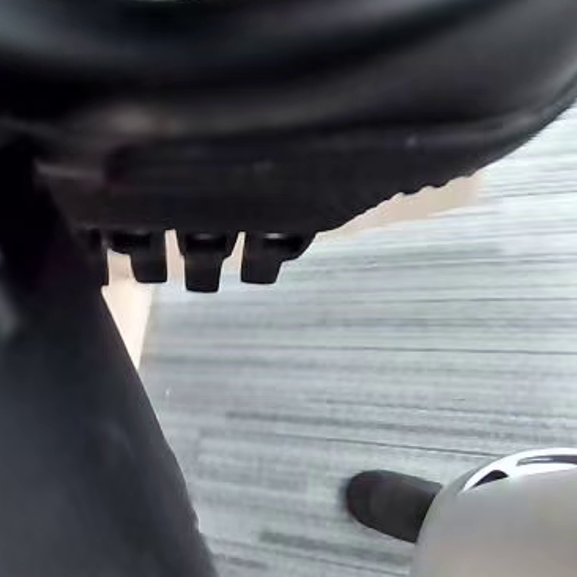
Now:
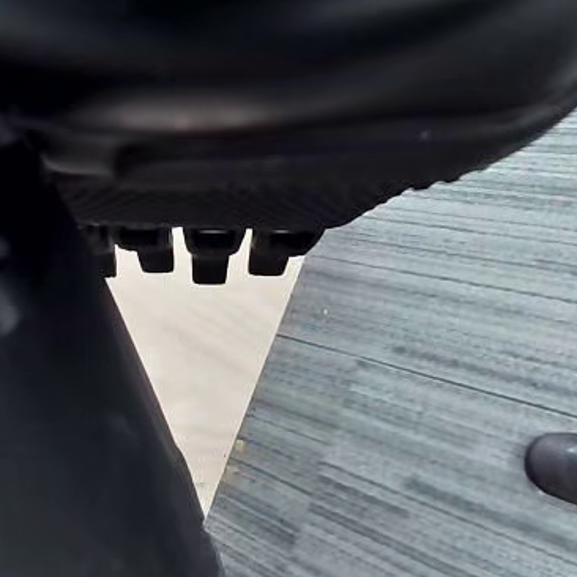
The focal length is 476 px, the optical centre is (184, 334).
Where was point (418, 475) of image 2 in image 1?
[269, 527]
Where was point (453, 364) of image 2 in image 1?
[274, 419]
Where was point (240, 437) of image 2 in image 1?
hidden
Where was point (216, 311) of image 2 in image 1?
hidden
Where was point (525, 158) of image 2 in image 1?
hidden
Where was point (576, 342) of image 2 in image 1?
[358, 380]
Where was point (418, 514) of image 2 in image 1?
[276, 564]
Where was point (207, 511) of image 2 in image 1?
out of view
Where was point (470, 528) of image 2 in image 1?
[319, 566]
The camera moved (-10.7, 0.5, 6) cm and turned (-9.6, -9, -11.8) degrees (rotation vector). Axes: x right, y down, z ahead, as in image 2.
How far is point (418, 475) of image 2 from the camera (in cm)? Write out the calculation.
In image 1: (269, 527)
Lens distortion: small
With the camera's turn undone = (269, 527) rotated by (9.6, 9, 11.8) degrees = (308, 465)
Shift in x = 308 - 418 = -110 px
Pixels from centre = 308 - 184 = 124 px
Depth = (focal length × move right - pixels from centre × move ahead) / shift = (476 × (-10.7) - 124 × 6) / (-110) = (-5093.2 - 744) / (-110) = -5837.2 / (-110) = 53.1 cm
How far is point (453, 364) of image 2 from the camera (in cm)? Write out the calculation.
In image 1: (274, 419)
Lens distortion: small
With the camera's turn undone = (274, 419) rotated by (9.6, 9, 11.8) degrees = (340, 365)
Shift in x = 340 - 453 = -113 px
Pixels from centre = 340 - 184 = 156 px
Depth = (focal length × move right - pixels from centre × move ahead) / shift = (476 × (-10.7) - 156 × 6) / (-113) = (-5093.2 - 936) / (-113) = -6029.2 / (-113) = 53.4 cm
